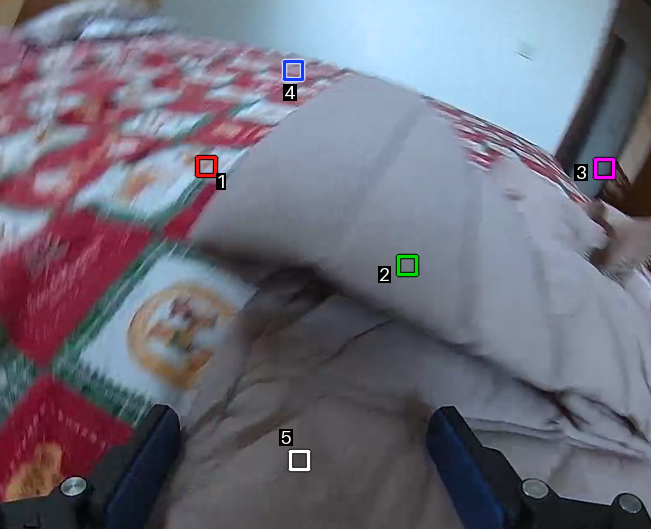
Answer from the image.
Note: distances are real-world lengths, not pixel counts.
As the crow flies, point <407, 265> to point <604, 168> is 433 cm.
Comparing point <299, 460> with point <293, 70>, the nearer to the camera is point <299, 460>.
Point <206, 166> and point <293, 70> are 64 cm apart.
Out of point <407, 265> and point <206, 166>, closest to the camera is point <407, 265>.
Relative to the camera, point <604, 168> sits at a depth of 307 cm.
